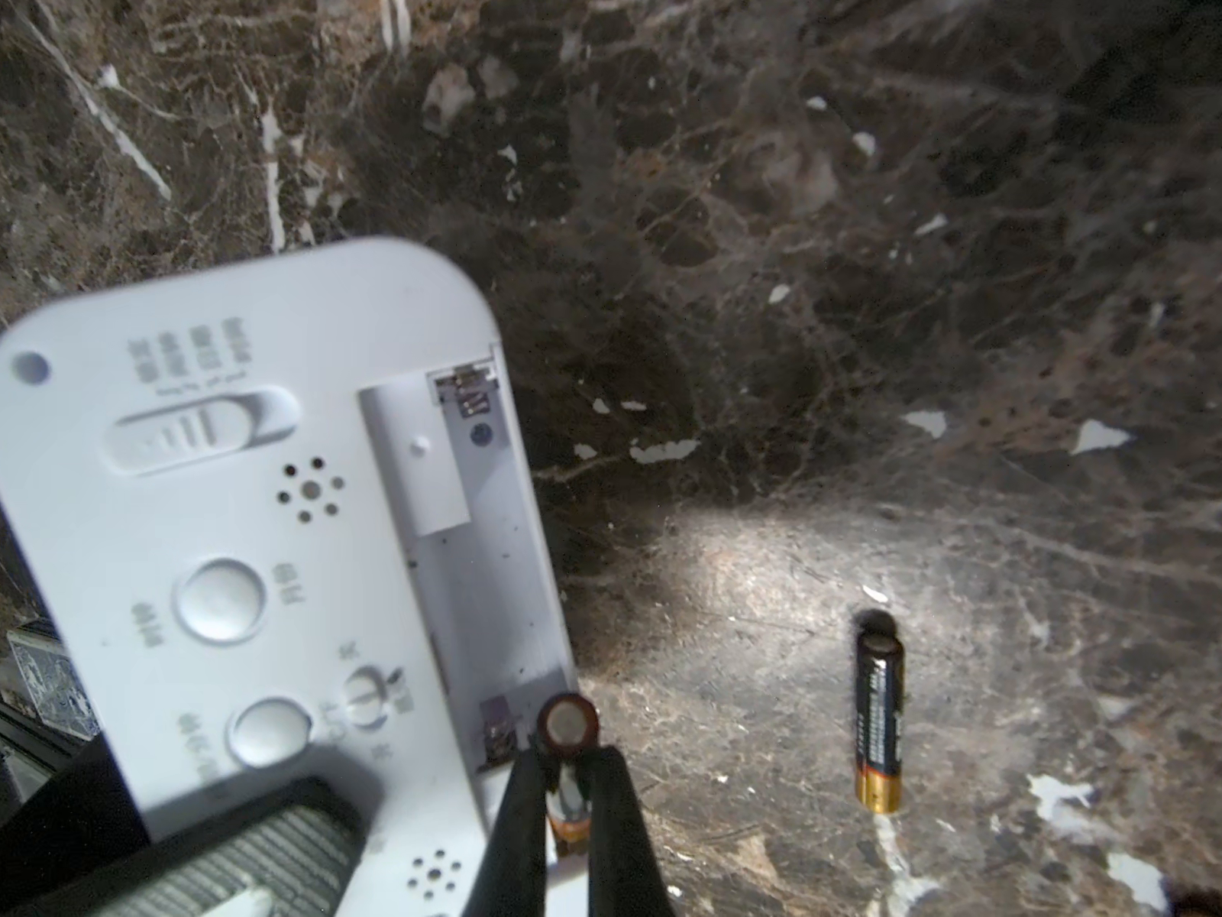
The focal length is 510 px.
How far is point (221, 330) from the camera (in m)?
0.074
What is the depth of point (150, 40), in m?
0.169
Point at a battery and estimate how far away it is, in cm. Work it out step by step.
Pixel: (878, 647)
Opposite edges: (879, 632), (879, 813)
Size in the image = 813 - 632 = 181 px
Real size ≈ 4.5 cm
Distance = focal length × real size / size in the image = 510 × 4.5 / 181 = 12.7 cm
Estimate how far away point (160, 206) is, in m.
0.189
